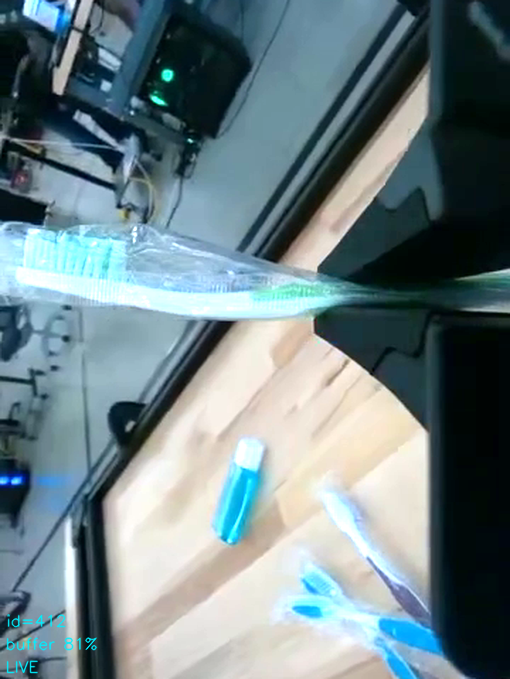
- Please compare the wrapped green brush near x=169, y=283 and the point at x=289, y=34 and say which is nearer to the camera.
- The wrapped green brush near x=169, y=283.
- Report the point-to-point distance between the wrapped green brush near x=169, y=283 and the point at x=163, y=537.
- About 0.50 metres.
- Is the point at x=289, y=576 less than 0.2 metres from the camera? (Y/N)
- N.
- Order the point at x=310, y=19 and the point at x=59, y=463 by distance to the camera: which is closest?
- The point at x=310, y=19.
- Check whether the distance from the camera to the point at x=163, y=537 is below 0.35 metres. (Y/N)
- N.
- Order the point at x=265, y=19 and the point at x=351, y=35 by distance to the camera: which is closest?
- The point at x=351, y=35.
